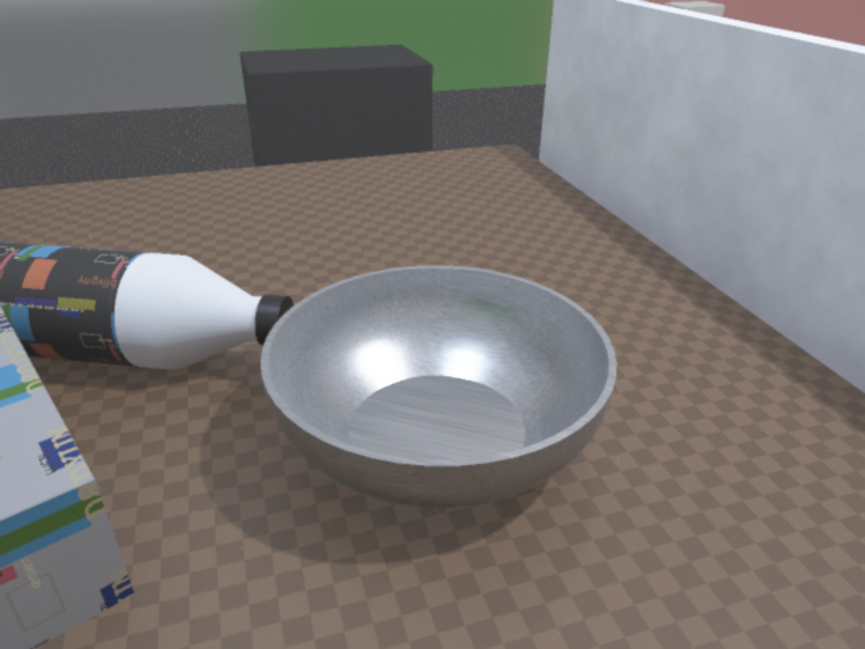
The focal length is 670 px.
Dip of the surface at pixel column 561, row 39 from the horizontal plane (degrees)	90
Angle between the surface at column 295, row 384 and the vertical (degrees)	33
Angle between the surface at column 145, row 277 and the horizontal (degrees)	25
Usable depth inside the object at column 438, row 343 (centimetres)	5.3
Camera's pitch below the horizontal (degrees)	32
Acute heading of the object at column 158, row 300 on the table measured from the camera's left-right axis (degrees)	8
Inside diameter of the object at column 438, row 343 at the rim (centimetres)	16.3
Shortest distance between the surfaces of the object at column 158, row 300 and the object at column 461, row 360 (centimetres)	1.4
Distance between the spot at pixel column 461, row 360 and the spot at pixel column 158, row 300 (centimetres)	17.2
